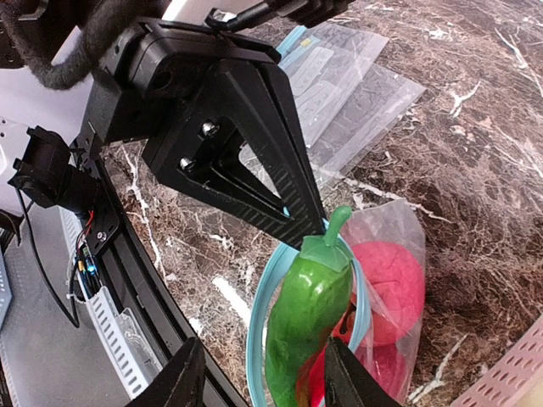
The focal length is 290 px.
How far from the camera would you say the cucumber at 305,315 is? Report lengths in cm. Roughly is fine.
10
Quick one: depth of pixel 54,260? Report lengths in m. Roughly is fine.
0.40
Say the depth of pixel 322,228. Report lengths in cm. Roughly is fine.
12
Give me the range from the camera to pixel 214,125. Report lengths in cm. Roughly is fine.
11
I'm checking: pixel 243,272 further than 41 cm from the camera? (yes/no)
no
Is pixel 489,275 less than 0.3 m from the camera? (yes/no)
yes
